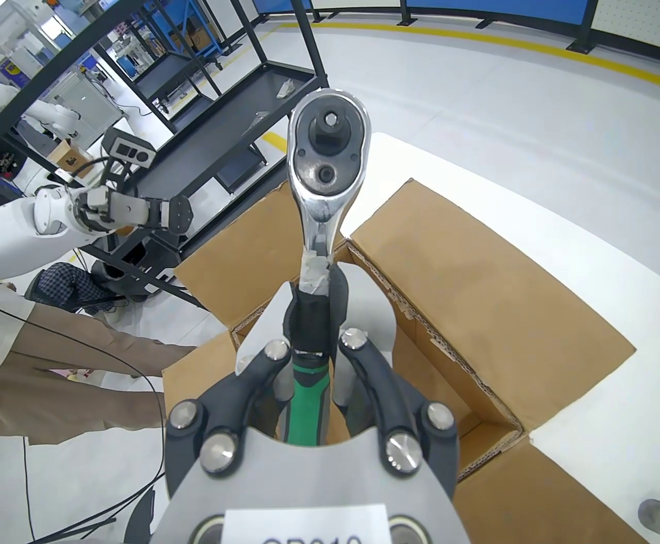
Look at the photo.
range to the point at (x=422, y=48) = 181.0 centimeters
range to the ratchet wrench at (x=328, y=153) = 10.2 centimeters
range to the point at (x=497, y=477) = 20.6 centimeters
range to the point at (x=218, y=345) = 36.0 centimeters
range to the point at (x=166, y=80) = 110.7 centimeters
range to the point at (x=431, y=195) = 34.5 centimeters
